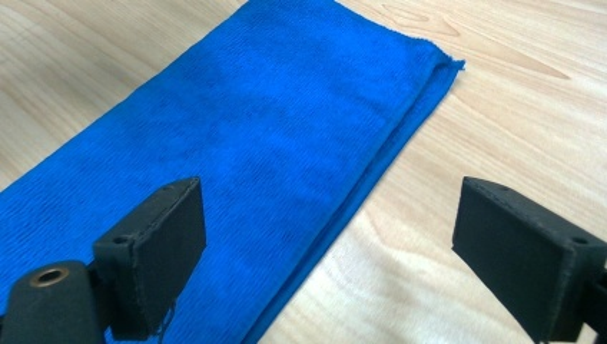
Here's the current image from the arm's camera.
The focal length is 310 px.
Checking: how far is pixel <354, 261> from pixel <487, 82>?
A) 22.5 centimeters B) 14.4 centimeters C) 9.2 centimeters
Answer: B
From where this photo was taken, how far away is pixel <487, 82>?
A) 19.5 centimeters B) 42.0 centimeters
Answer: A
From the camera's point of view, is pixel <297, 52> or pixel <354, 261> farther away?
A) pixel <297, 52> B) pixel <354, 261>
Answer: A
